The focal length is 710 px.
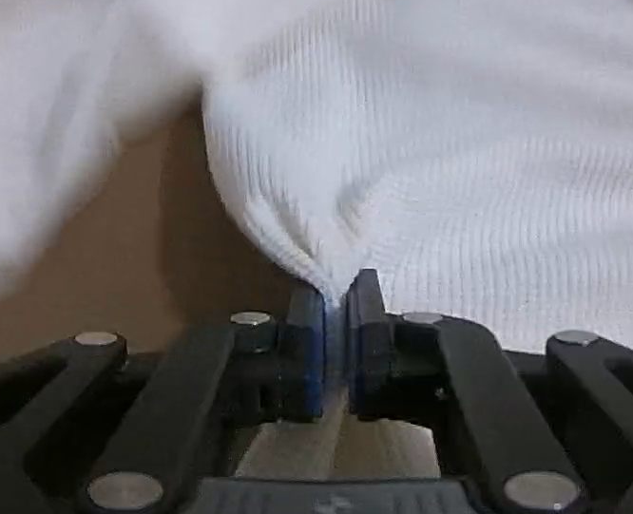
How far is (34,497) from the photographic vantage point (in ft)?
0.215

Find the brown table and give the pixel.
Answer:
[168, 199]

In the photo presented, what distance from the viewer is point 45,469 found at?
0.075 metres

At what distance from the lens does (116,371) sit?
0.098m

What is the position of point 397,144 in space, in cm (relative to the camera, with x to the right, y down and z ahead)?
(2.7, -3.7, 23.5)

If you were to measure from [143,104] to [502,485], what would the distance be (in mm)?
228

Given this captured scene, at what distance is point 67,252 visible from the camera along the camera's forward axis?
0.815ft

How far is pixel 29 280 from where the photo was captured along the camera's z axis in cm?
24.4

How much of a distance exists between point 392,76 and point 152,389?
0.622ft

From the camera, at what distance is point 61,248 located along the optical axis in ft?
0.818

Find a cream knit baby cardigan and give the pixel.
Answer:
(605,123)

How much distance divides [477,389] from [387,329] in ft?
0.100

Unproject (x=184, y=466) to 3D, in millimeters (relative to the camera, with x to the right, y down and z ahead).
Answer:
(-14, 22, 73)

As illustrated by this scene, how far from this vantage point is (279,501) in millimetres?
69

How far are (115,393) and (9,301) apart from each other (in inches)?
6.58

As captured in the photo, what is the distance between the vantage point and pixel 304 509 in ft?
0.224
